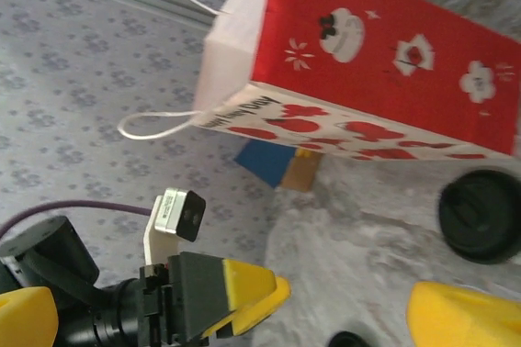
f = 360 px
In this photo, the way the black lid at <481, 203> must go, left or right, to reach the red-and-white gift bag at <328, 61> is left.
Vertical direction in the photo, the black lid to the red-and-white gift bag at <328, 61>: up.
